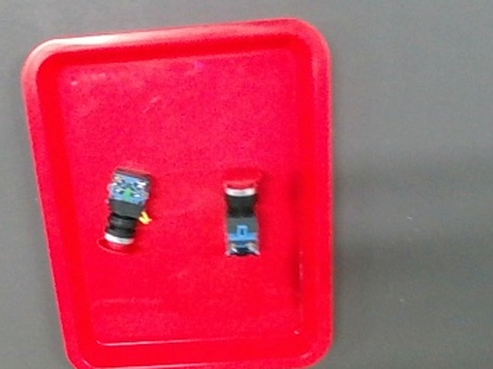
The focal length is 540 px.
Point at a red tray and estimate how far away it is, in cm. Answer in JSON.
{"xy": [190, 106], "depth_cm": 49.9}
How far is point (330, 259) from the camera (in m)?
0.52
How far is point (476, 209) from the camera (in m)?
0.52
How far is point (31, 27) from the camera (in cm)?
48.2
